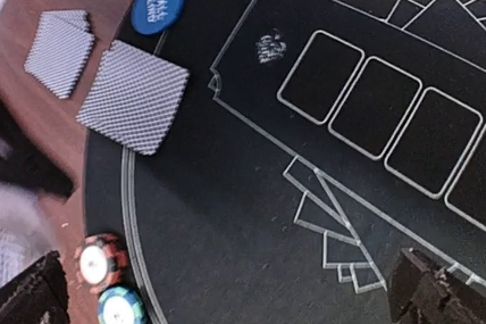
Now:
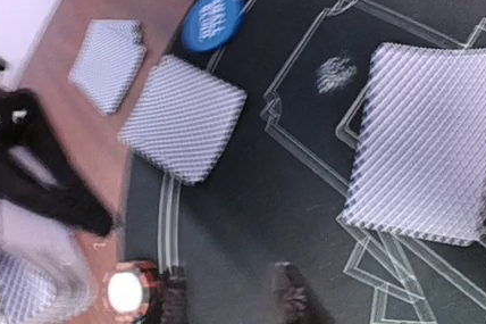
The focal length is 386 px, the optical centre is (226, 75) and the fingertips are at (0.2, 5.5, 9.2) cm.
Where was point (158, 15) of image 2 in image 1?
[106, 3]
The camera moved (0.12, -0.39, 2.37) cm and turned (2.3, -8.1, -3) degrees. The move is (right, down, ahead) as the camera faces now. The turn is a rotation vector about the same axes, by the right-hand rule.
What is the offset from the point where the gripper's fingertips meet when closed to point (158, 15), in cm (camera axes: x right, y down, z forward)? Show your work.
Same point in image 1: (106, 3)
Lens distortion: too large to triangulate
Depth by eye ≈ 32.4 cm
Right of the camera = (x − centre x) × depth / focal length = (158 − 226) × 32.4 / 386 = -5.7 cm
Down from the camera = (y − centre y) × depth / focal length = (15 − 75) × 32.4 / 386 = -5.0 cm
From the fingertips = (right, down, depth) − fingertips = (-5.7, -5.0, 32.4) − (0.2, 5.5, 9.2) = (-5.9, -10.5, 23.2) cm
Would closing now pinch that exact spot? no
